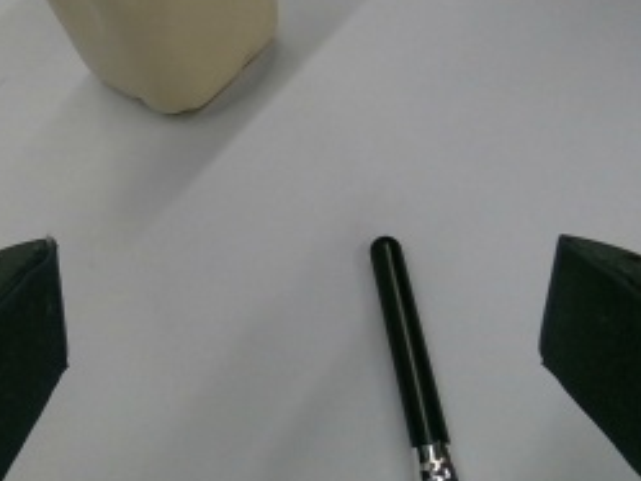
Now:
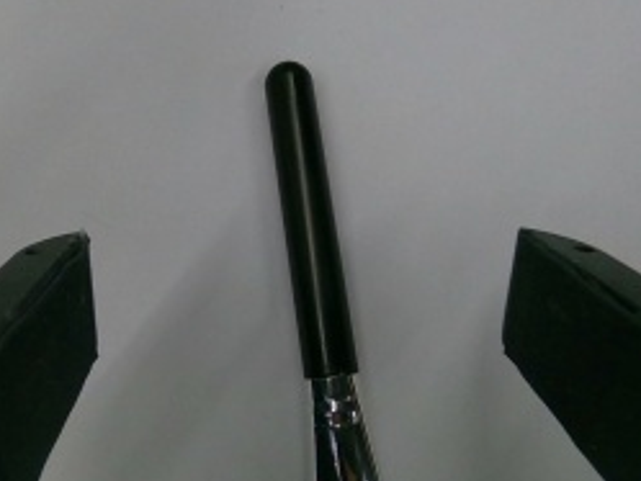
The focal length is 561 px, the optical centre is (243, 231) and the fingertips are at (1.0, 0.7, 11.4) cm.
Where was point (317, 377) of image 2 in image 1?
[421, 445]
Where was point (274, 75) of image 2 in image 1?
[375, 245]
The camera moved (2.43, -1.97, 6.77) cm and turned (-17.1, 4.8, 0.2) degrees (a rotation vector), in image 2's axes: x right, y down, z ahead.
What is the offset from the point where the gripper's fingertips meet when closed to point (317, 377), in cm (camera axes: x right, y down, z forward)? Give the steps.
In image 1: (421, 445)
Lens distortion: small
Without the rotation = (421, 445) rotated by (17.1, -4.8, -0.2) degrees = (361, 265)
Disparity in y = 265 − 377 = -112 px
Pixels from centre = 265 − 231 = 34 px
Depth = (focal length × move down − pixels from centre × move ahead) ÷ disparity = (561 × (-1.97) − 34 × 6.77) ÷ (-112) = (-1105.17 − 230.18) ÷ (-112) = -1335.35 ÷ (-112) = 11.9 cm
Right of the camera = (x − centre x) × depth ÷ focal length = (317 − 243) × 11.9 ÷ 561 = 1.6 cm
Down from the camera = (y − centre y) × depth ÷ focal length = (377 − 231) × 11.9 ÷ 561 = 3.1 cm
Offset = (right, down, depth) − fingertips = (1.6, 3.1, 11.9) − (1.0, 0.7, 11.4) = (0.6, 2.4, 0.5) cm
Is that point where the fingertips would close? no
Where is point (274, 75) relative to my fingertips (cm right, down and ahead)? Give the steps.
In image 1: (375, 245)
Lens distortion: small
Without the rotation = (375, 245) rotated by (17.1, -4.8, -0.2) degrees = (330, 74)
Disparity in x = 330 − 274 = 56 px
Pixels from centre = 330 − 243 = 87 px
Depth = (focal length × move right − pixels from centre × move ahead) ÷ disparity = (561 × 2.43 − 87 × 6.77) ÷ 56 = (1363.23 − 588.99) ÷ 56 = 774.24 ÷ 56 = 13.8 cm
Right of the camera = (x − centre x) × depth ÷ focal length = (274 − 243) × 13.8 ÷ 561 = 0.8 cm
Down from the camera = (y − centre y) × depth ÷ focal length = (75 − 231) × 13.8 ÷ 561 = -3.8 cm
Offset = (right, down, depth) − fingertips = (0.8, -3.8, 13.8) − (1.0, 0.7, 11.4) = (-0.2, -4.5, 2.4) cm
Is that point where the fingertips would close? no
